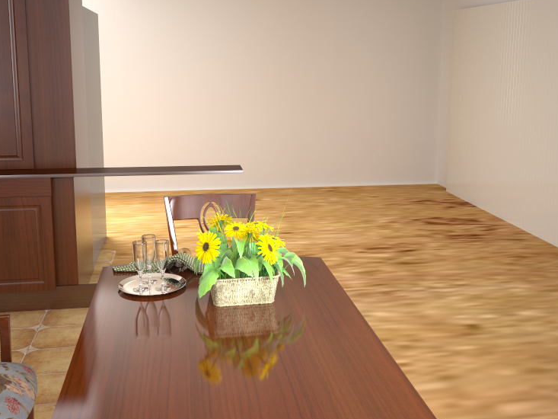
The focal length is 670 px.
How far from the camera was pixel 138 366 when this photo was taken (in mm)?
1551

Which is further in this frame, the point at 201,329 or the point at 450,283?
the point at 450,283

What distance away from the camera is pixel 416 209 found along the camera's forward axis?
6.52 m

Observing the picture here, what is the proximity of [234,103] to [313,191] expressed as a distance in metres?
1.29

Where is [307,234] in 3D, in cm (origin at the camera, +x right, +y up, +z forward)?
(23, -20, 560)

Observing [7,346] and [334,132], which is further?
[334,132]

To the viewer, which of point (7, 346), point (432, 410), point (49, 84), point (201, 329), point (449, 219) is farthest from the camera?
point (449, 219)

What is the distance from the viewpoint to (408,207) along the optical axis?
659 cm

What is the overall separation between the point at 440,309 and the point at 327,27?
166 inches

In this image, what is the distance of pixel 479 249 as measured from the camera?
5.17m

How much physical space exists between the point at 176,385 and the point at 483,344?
241cm

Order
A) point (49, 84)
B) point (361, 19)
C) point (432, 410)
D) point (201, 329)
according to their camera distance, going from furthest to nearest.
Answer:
point (361, 19), point (49, 84), point (432, 410), point (201, 329)

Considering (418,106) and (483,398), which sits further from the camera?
(418,106)

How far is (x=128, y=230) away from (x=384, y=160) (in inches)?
128

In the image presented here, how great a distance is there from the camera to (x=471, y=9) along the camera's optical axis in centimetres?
654

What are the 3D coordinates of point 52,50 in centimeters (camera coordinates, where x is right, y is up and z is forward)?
(-126, 89, 375)

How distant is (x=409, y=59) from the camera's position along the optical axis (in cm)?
747

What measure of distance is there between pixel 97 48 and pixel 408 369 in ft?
11.1

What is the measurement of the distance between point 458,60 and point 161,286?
5.62 meters

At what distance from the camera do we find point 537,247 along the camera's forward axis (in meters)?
5.23

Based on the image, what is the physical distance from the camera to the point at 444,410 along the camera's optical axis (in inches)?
112

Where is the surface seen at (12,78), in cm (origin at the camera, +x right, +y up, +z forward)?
(-147, 73, 374)

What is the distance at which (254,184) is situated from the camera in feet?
24.7
